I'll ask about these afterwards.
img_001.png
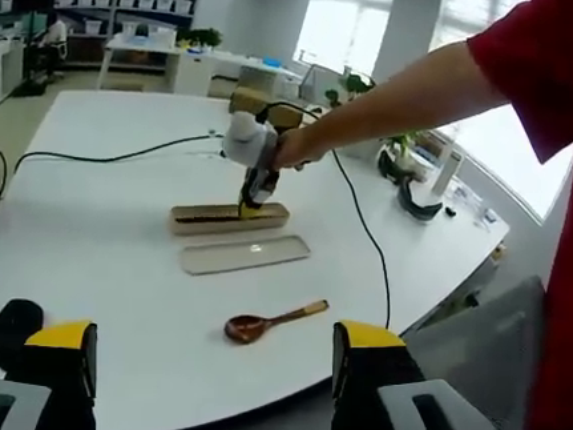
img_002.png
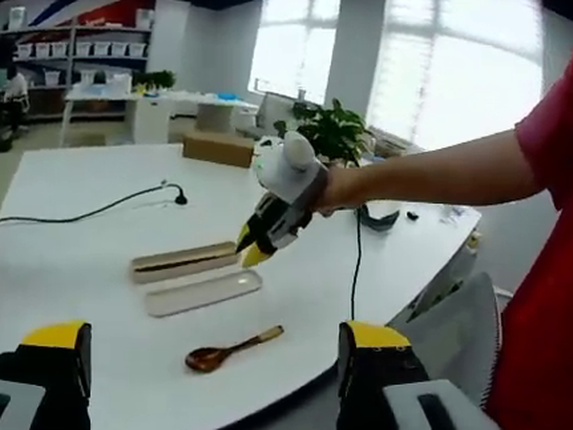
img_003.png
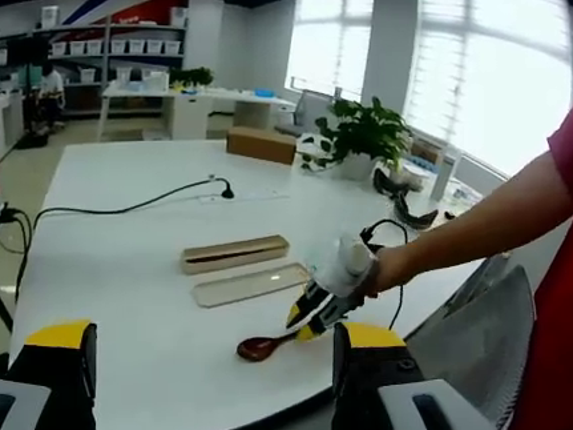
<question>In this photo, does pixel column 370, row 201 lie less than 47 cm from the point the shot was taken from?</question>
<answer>No</answer>
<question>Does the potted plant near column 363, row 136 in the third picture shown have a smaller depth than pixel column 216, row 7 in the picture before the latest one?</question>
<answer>Yes</answer>
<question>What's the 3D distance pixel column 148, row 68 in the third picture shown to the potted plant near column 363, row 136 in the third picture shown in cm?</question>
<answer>Around 539.8 cm</answer>
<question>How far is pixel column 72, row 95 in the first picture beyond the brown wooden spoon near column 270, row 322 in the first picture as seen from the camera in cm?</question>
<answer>Around 41.2 cm</answer>
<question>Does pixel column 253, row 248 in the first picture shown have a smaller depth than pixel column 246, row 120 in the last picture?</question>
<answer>Yes</answer>
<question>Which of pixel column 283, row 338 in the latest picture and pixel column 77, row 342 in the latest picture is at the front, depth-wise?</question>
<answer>Pixel column 77, row 342 in the latest picture</answer>
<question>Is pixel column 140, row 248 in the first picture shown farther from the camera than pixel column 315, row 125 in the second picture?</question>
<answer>No</answer>
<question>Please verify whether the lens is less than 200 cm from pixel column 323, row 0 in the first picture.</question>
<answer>No</answer>
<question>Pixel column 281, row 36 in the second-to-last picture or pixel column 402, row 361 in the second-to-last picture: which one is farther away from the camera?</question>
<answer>Pixel column 281, row 36 in the second-to-last picture</answer>
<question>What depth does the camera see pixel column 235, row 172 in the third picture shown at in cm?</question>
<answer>Around 101.3 cm</answer>
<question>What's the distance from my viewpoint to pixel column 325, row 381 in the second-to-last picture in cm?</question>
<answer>Around 39.6 cm</answer>
